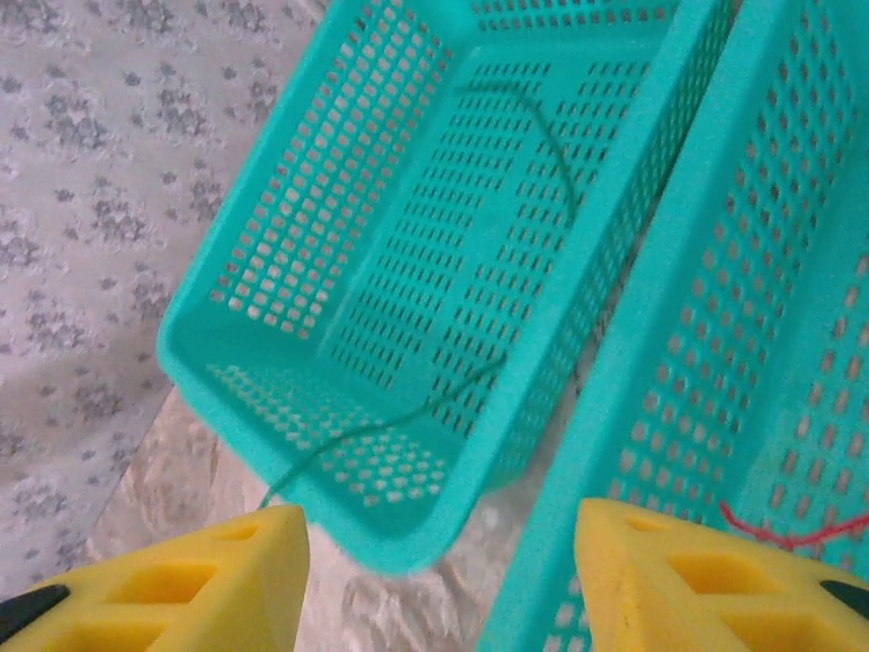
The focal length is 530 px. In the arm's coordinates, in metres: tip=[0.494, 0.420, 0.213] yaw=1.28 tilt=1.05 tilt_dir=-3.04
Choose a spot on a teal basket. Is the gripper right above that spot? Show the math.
Teal basket: at (725, 393)
Spot straight below the gripper: (674, 570)
Offset right in the image ≈ 0.040 m
Offset up in the image ≈ 0.062 m
Image right, in the arm's axes = (cos(yaw), sin(yaw)) = (cos(1.28), sin(1.28)) = (0.287, 0.958)
Image up, in the arm's axes = (-sin(yaw), cos(yaw)) = (-0.958, 0.287)
Move = offset right × image right + offset up × image up = 0.040 × (0.287, 0.958) + 0.062 × (-0.958, 0.287) = (-0.048, 0.056) m
Target = tip + move = (0.494, 0.420) + (-0.048, 0.056) = (0.446, 0.476) m
Length of the move = √((-0.048)² + 0.056²) = 0.074 m
Lined up (within 0.02 m)? 0.074 ≥ 0.02, so no
